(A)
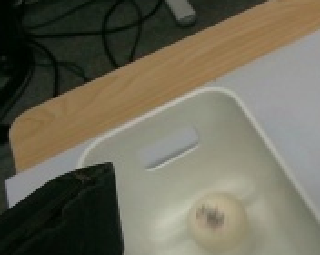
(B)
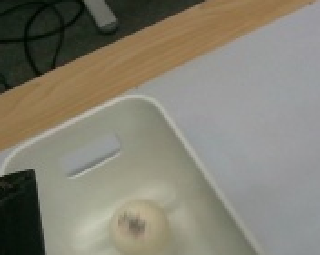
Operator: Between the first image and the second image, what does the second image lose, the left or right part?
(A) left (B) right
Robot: A
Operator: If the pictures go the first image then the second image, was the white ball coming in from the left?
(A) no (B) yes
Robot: A
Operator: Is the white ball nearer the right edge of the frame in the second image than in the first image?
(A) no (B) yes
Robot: A
